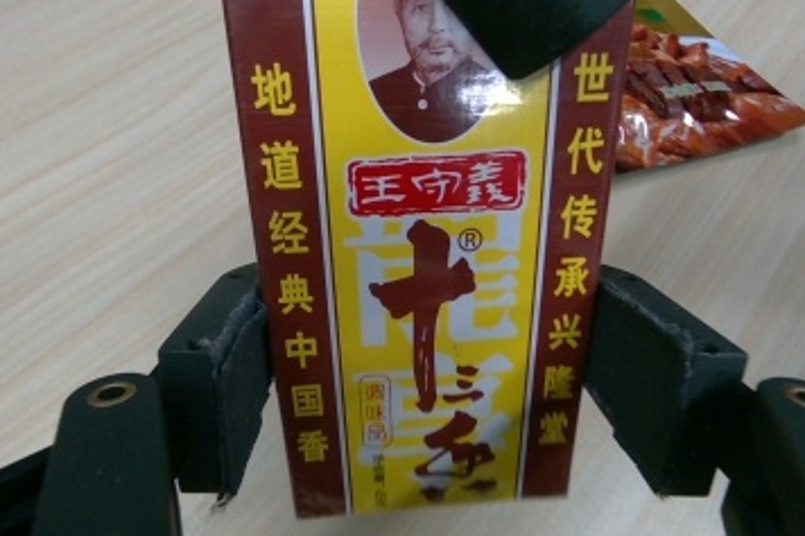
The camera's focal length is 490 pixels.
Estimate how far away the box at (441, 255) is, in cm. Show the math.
Physical size ≈ 5.1 cm
Opposite edges: (258, 255), (598, 255)
Size in pixels = 598 − 258 = 340 px
Depth = focal length × physical size / size in pixels = 490 × 5.1 / 340 = 7.3 cm
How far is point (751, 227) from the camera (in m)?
0.208
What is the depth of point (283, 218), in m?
0.071
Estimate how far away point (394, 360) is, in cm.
8.0
